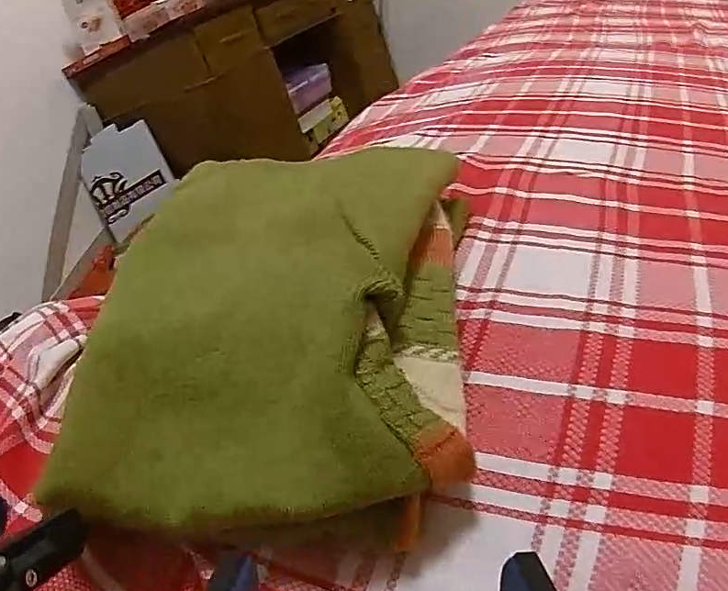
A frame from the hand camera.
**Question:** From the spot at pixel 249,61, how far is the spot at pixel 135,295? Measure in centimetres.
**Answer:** They're about 158.9 centimetres apart.

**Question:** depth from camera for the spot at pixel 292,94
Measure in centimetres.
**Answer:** Maybe 193.5 centimetres.

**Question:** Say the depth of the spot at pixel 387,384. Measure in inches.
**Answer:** Roughly 8.1 inches from the viewpoint.

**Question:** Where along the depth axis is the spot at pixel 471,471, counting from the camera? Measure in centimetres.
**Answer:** The depth is 18.6 centimetres.

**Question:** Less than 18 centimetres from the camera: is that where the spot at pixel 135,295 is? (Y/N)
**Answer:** N.

